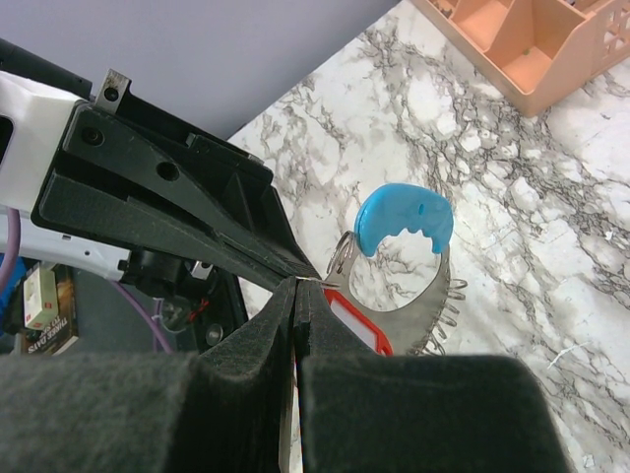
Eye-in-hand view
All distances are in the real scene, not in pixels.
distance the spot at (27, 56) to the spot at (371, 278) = 365 mm
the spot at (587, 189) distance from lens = 373 mm
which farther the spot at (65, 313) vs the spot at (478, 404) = The spot at (65, 313)
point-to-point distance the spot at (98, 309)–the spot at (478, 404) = 813 mm
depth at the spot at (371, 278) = 459 mm
